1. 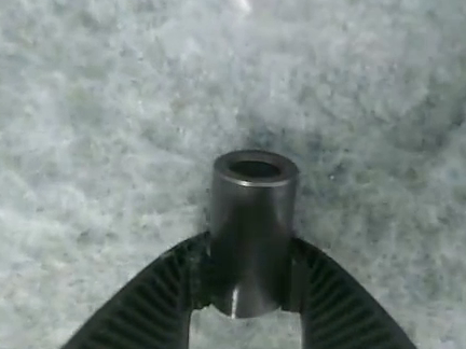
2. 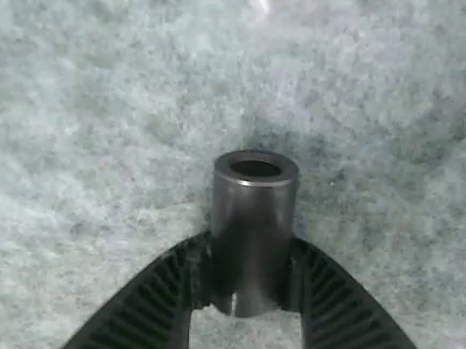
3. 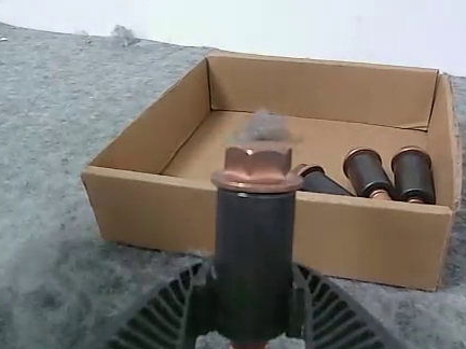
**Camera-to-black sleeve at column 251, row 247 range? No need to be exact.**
about 105 mm

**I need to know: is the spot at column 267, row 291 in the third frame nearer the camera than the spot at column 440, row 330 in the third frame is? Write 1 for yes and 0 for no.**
1

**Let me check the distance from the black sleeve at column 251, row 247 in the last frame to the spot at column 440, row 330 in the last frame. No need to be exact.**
about 113 mm

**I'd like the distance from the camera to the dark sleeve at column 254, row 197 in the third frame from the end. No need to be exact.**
about 100 mm

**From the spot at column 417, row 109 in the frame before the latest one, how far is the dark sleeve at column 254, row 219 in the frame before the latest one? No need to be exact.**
about 48 mm

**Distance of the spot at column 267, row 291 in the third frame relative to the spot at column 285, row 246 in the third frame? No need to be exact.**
about 11 mm

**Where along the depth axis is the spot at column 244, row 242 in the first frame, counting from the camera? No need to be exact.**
about 105 mm

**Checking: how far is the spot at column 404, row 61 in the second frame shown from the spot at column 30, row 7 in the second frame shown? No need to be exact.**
about 84 mm

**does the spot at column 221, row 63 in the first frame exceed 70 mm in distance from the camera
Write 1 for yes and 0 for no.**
1

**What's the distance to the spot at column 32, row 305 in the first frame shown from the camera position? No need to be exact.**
about 133 mm

